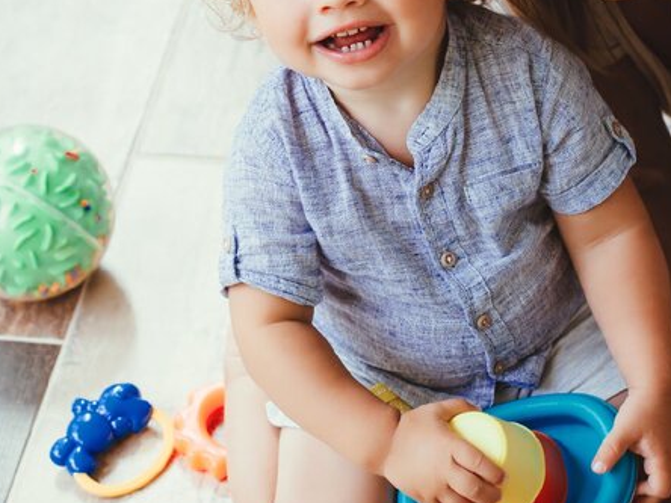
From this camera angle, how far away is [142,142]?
1794 millimetres

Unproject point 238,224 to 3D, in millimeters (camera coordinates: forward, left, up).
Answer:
(1347, 73, 20)

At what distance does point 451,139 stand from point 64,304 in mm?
512

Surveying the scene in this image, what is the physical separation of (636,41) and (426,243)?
1.00 ft

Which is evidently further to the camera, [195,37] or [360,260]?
[195,37]

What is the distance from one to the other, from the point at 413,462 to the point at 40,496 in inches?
15.1

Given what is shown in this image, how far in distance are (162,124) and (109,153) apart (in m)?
0.06

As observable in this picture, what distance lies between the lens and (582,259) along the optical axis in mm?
1403

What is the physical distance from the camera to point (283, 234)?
4.42 ft

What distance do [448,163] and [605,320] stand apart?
18cm

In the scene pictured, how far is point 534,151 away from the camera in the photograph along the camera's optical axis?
52.7 inches

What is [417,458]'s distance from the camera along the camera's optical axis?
133 centimetres

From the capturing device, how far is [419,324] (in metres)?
1.42

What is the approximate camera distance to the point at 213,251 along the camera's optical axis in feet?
5.57

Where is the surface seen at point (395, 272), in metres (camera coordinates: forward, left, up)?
(1.39, -0.05, -0.02)

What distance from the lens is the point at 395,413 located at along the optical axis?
54.0 inches

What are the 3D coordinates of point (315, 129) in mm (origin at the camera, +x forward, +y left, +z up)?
(1340, 15, 91)

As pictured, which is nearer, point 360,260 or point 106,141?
point 360,260

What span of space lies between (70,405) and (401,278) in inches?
14.8

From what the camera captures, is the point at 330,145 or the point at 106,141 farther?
the point at 106,141

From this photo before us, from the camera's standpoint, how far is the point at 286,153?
133 centimetres
